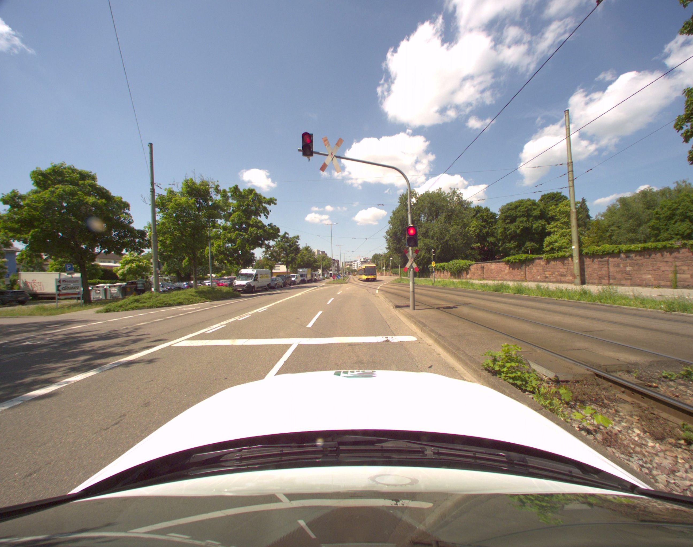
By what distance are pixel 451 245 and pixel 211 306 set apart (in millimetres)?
41930

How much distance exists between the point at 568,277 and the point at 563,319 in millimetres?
13975

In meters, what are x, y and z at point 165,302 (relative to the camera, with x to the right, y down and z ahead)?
(-11.55, 1.89, 16.10)

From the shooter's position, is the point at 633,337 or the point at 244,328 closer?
the point at 633,337

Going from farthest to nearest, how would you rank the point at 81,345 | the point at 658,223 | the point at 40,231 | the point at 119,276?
the point at 658,223
the point at 119,276
the point at 40,231
the point at 81,345

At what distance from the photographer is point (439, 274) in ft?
141

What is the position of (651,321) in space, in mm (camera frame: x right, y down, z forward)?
(7108, 1159, 6134)

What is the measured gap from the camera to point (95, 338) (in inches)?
276

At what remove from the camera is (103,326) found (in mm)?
9186

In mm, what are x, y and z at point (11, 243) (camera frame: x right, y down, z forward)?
(-19784, -1660, 15082)

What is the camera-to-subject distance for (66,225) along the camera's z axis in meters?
15.9

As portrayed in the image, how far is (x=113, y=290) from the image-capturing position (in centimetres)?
2315

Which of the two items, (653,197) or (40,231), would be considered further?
(653,197)

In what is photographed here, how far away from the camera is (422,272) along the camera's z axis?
172 ft

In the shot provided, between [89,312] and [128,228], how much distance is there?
8.94 meters

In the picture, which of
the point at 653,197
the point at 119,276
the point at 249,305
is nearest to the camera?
the point at 249,305

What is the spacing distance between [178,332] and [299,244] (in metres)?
45.5

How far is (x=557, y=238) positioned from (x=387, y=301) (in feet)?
231

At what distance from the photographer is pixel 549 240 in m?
65.5

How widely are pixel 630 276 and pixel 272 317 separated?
17922mm

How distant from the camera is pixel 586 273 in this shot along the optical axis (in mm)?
16009

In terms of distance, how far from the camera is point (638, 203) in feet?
198
